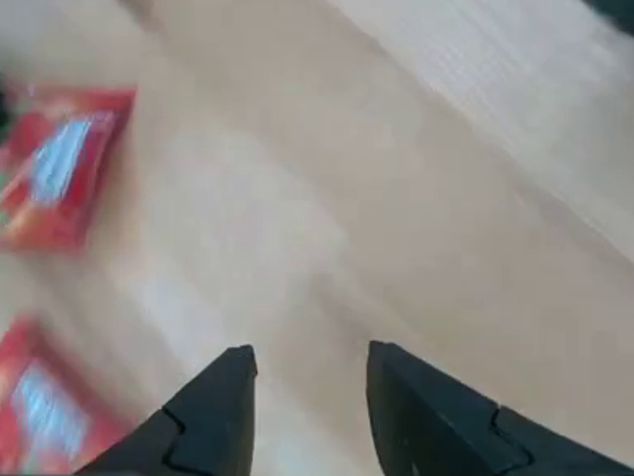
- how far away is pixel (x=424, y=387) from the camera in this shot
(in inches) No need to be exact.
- 3 inches
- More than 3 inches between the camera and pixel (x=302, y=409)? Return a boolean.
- True
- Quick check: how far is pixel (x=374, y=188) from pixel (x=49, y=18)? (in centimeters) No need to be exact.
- 13 centimeters
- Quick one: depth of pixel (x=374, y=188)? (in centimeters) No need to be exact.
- 15 centimeters
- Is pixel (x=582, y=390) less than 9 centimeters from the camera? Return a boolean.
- False
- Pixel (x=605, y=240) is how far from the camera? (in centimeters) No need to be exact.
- 14 centimeters
